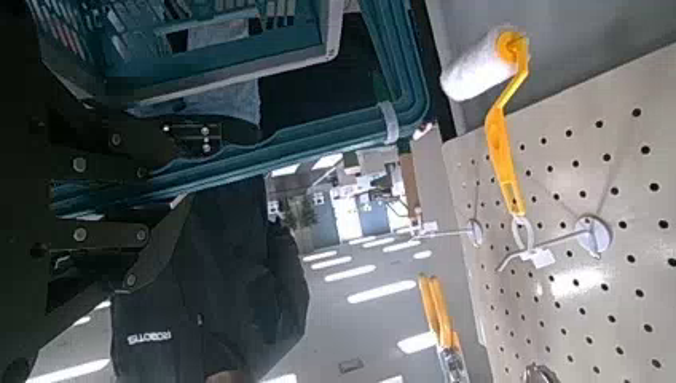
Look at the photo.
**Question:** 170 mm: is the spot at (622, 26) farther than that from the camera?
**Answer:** yes

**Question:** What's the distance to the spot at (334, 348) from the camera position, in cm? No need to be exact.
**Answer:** 380

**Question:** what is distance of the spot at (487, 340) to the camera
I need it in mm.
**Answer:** 506

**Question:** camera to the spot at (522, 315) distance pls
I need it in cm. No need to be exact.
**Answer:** 42

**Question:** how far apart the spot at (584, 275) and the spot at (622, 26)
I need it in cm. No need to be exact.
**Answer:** 22

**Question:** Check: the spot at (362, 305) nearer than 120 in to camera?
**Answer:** no

